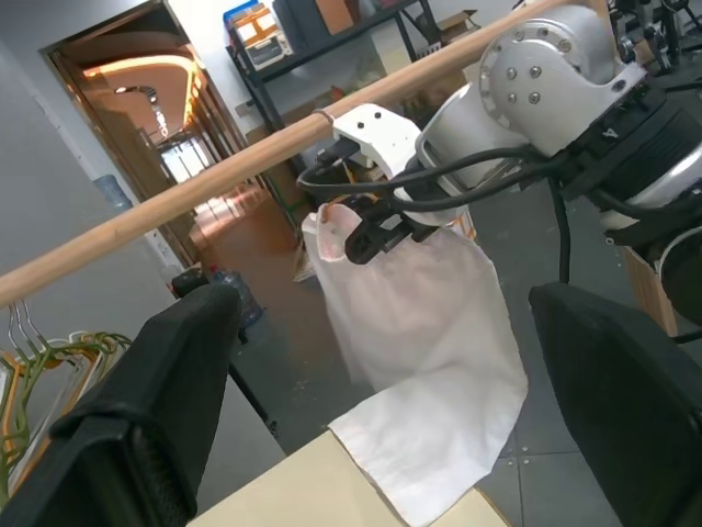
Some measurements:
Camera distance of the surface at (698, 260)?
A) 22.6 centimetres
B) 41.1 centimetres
A)
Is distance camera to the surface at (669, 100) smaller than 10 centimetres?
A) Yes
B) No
B)
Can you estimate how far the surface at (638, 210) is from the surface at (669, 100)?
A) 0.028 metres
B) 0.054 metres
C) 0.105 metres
B)
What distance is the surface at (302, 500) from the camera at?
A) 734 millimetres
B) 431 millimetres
B)
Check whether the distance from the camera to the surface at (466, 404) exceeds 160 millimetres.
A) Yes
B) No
A)
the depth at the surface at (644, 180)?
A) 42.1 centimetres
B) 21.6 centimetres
B)
